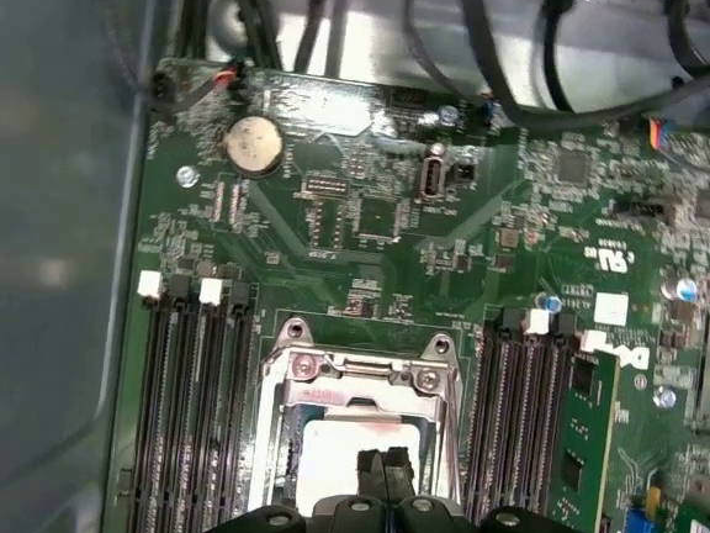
1. Distance between the small flat silvery-grey square cpu at (332, 466) and the green circuit board at (367, 214) please
I need it in cm.
9.3 cm
2. I'm wondering how far the surface at (118, 406) is from the surface at (326, 132). I need it in cm.
12.7 cm
3. Which is further into the scene, the surface at (448, 158) or the surface at (21, 83)?
the surface at (448, 158)
4. depth from camera for the small flat silvery-grey square cpu at (332, 466)
I need it in cm.
17.3 cm
